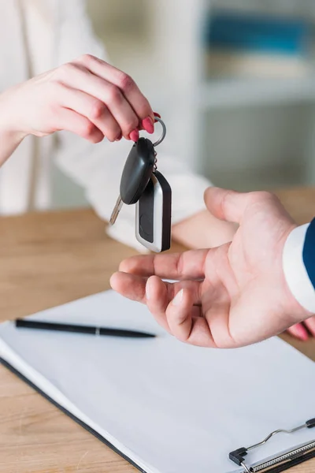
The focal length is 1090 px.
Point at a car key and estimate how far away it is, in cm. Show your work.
Position in the image: (137, 172)
Edge pixels: (113, 224), (160, 118)
Size in the image = √((160 − 113)² + (224 − 118)²) = 116 px
Physical size ≈ 9.4 cm
Distance from the camera = focal length × physical size / size in the image = 1090 × 9.4 / 116 = 88.3 cm
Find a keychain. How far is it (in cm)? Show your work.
Position in the image: (146, 195)
Edge pixels: (153, 251), (156, 117)
Size in the image = √((156 − 153)² + (251 − 117)²) = 134 px
Physical size ≈ 11.1 cm
Distance from the camera = focal length × physical size / size in the image = 1090 × 11.1 / 134 = 90.3 cm
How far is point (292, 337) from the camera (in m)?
0.983
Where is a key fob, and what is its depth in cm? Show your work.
Position in the image: (154, 214)
Edge pixels: (153, 251), (157, 171)
Size in the image = √((157 − 153)² + (251 − 171)²) = 80 px
Physical size ≈ 6.7 cm
Distance from the camera = focal length × physical size / size in the image = 1090 × 6.7 / 80 = 91.3 cm
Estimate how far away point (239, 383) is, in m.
0.900
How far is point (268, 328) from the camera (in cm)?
84.3
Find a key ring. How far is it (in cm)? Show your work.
Position in the image: (163, 132)
Edge pixels: (157, 145), (161, 119)
Size in the image = √((161 − 157)² + (145 − 119)²) = 26 px
Physical size ≈ 2.2 cm
Distance from the camera = focal length × physical size / size in the image = 1090 × 2.2 / 26 = 92.2 cm
